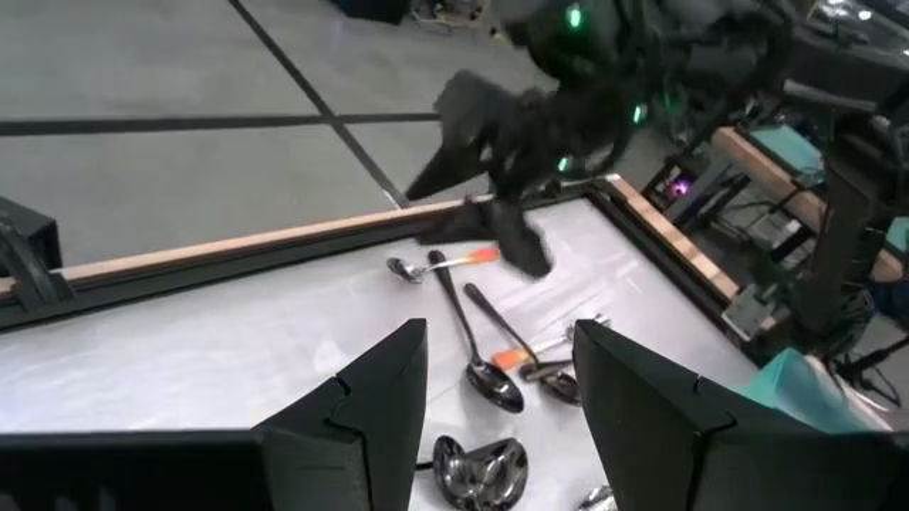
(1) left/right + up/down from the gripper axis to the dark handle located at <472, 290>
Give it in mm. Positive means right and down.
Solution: 2, 142
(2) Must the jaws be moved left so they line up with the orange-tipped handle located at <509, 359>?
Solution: no
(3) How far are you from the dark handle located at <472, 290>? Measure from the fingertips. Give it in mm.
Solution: 381
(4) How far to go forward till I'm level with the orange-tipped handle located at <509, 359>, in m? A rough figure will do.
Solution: 0.29
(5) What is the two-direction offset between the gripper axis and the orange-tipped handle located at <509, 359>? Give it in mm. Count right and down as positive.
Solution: 37, 189
